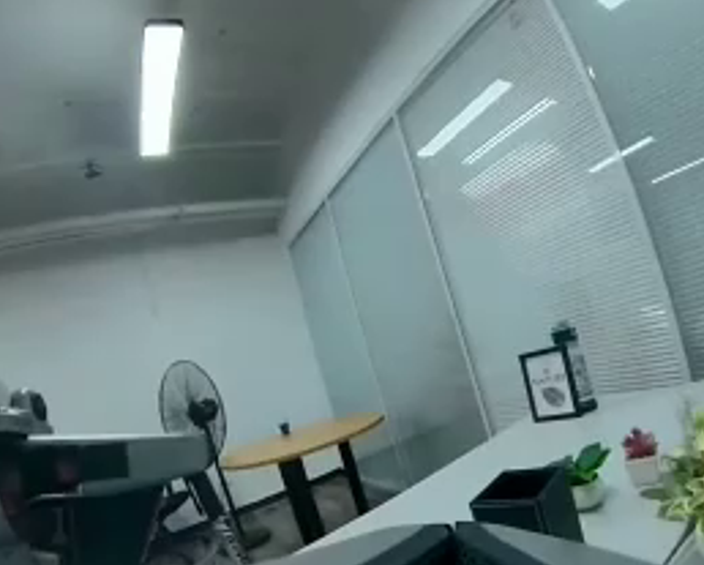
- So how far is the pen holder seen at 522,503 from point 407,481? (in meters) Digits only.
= 2.792
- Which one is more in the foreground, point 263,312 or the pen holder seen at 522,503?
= pen holder seen at 522,503
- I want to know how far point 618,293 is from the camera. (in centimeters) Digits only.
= 125.8
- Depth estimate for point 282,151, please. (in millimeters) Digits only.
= 4223
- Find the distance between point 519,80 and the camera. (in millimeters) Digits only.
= 1564
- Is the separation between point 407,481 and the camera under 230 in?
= yes
